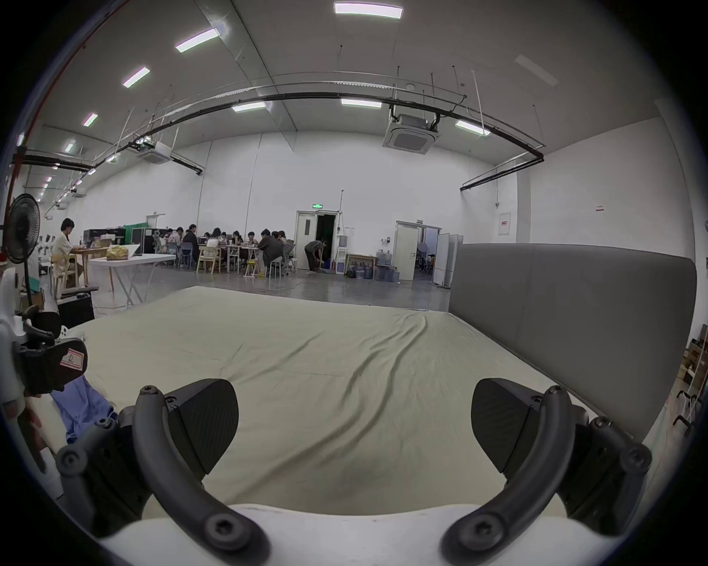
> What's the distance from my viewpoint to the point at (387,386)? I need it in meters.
0.543
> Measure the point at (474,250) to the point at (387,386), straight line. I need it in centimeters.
104.7
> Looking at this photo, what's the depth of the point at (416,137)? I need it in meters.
3.443
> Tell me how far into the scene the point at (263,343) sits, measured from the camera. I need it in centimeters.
71.1
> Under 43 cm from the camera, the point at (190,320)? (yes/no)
no
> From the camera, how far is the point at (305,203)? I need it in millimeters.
7066
